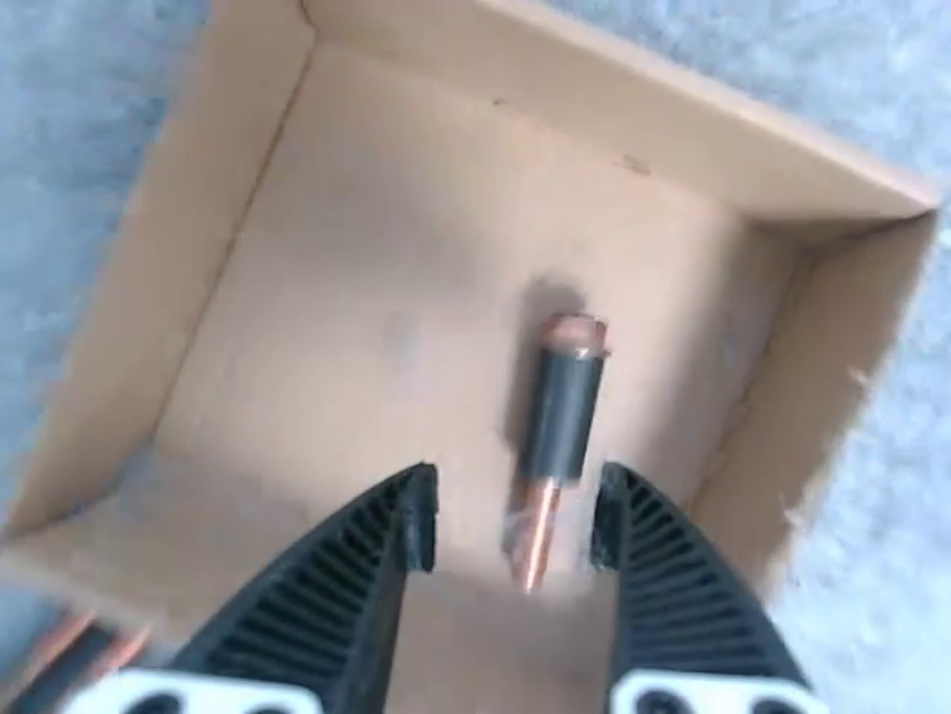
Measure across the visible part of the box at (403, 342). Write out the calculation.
Physical size ≈ 15.5 cm
Edge pixels: (123, 228), (805, 507)
Size in the image = √((805 − 123)² + (507 − 228)²) = 737 px
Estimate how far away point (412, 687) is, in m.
0.157
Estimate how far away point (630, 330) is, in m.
0.189
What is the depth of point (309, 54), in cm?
18.2
